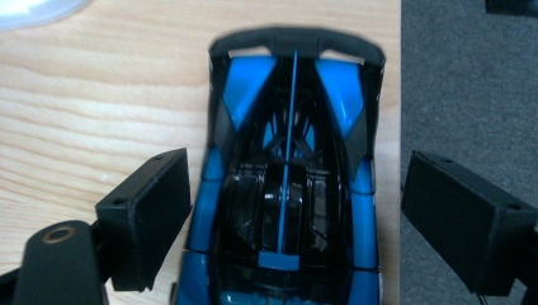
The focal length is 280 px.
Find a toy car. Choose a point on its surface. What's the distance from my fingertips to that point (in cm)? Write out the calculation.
Where the fingertips would meet: at (290, 168), depth ≈ 11.2 cm
Toy car: at (281, 247), depth ≈ 7.5 cm
Forward = object depth − fingertip depth = 7.5 − 11.2 = -3.7 cm
Right of the fingertips ≈ -0.5 cm
Down from the fingertips ≈ 1.9 cm
Total distance = √(forward² + right² + down²) = √((-3.7)² + (-0.5)² + 1.9²) = 4.2 cm
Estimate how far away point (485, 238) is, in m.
0.065
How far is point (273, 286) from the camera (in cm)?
7.4
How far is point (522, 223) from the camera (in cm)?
6.2
